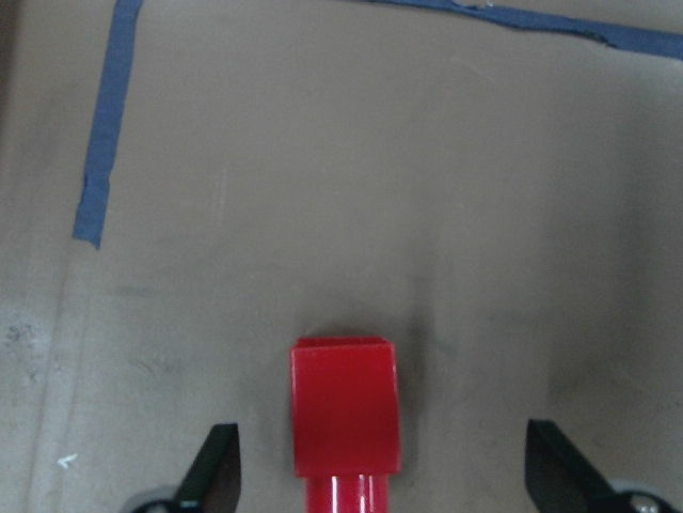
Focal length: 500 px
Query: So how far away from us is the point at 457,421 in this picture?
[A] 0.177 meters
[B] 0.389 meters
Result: A
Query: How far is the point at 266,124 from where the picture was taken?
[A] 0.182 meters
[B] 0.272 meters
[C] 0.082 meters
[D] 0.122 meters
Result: A
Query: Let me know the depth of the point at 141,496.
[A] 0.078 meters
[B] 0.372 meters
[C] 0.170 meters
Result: C
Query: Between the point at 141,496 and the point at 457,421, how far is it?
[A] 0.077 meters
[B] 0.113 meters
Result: B
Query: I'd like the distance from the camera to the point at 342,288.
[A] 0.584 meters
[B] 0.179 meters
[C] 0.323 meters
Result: B
